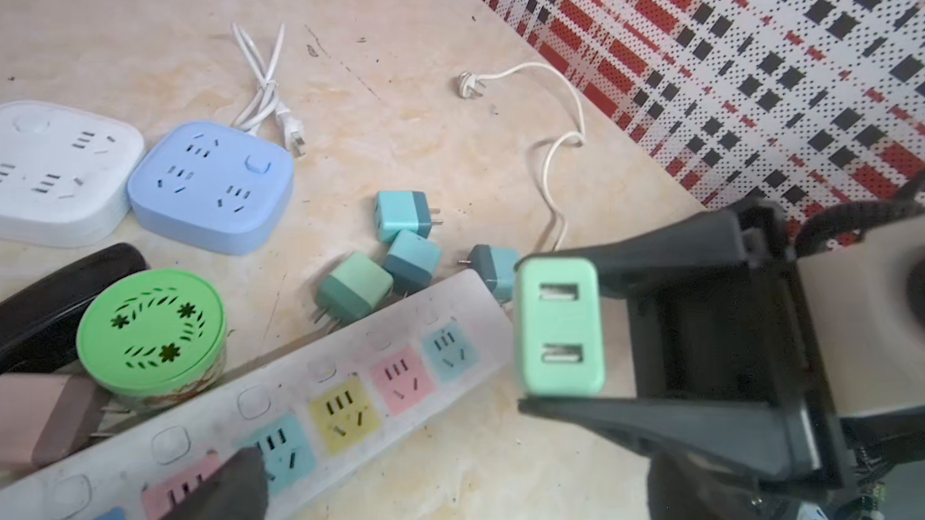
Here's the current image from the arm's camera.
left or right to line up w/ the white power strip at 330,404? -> Left.
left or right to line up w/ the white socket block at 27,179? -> Left.
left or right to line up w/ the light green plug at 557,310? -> Right.
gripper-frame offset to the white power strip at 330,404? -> 7.6 centimetres to the left, then 11.7 centimetres down, then 12.7 centimetres forward.
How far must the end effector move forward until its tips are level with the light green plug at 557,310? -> 4.5 centimetres.
